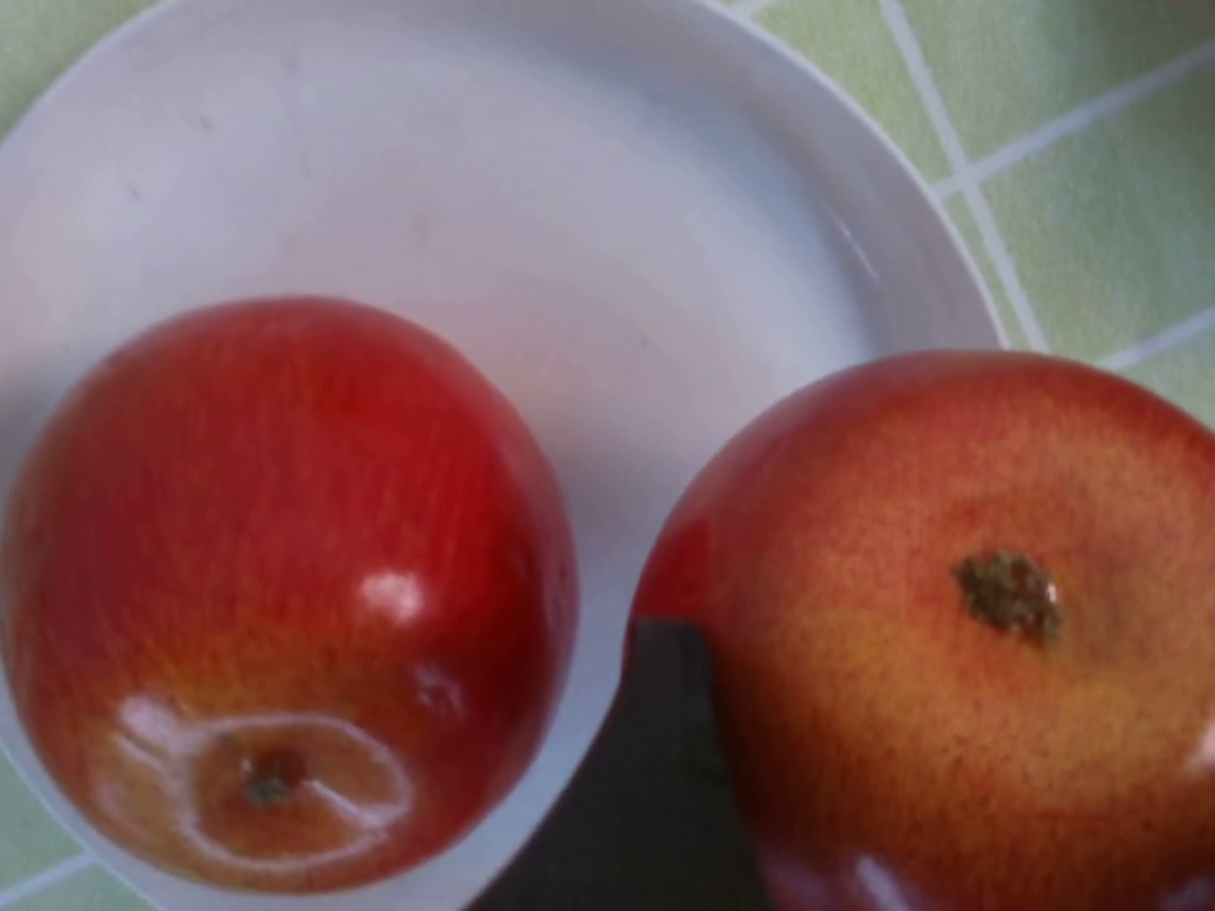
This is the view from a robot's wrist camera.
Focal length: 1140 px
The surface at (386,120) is 0 mm above the tabletop.
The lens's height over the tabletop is 200 mm.
